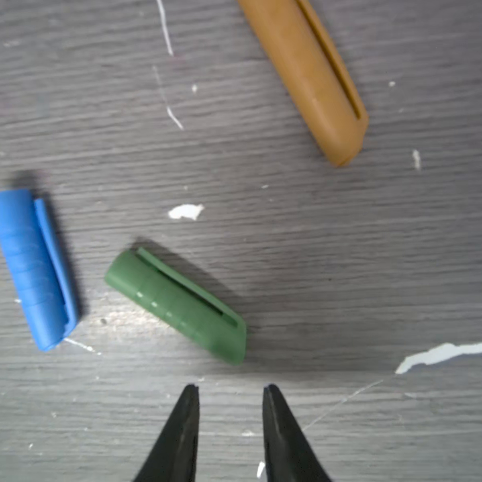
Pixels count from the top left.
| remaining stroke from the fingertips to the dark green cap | 1.7 centimetres. |
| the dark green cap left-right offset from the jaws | 1.9 centimetres left. |
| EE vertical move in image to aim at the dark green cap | Up. |
